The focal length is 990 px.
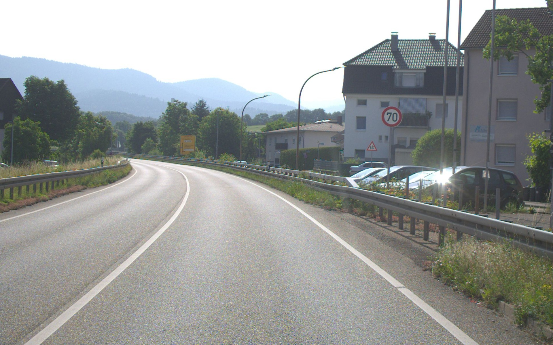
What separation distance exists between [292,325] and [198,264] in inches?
198

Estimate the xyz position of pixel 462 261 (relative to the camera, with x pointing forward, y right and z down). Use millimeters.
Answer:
(11515, 2193, 1078)

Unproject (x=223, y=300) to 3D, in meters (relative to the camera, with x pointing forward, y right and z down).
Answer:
(10.44, -0.54, 1.38)

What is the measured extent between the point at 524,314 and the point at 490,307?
1.33 m

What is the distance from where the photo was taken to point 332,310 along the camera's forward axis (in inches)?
385

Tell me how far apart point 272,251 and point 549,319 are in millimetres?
7941

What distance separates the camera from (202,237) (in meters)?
18.5

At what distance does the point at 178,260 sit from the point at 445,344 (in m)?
6.81

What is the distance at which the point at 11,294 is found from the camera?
1093cm

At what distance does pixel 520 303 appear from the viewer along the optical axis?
30.3ft

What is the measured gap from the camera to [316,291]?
11079 millimetres

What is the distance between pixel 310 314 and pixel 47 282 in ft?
12.4

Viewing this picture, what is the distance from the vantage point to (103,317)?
9348 millimetres

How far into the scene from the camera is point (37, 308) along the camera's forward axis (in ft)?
32.1

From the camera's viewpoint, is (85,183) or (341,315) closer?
(341,315)

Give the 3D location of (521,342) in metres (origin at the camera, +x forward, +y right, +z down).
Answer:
(8.10, 2.03, 1.42)

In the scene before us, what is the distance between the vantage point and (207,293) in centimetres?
1091

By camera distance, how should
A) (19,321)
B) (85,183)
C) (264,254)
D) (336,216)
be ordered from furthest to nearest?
(85,183) → (336,216) → (264,254) → (19,321)

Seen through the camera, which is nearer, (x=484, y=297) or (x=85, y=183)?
(x=484, y=297)

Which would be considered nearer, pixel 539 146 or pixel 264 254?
pixel 264 254

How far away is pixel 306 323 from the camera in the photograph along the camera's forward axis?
8.97m

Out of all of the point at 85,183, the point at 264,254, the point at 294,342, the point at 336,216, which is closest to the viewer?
the point at 294,342

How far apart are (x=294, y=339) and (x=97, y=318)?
2013 mm
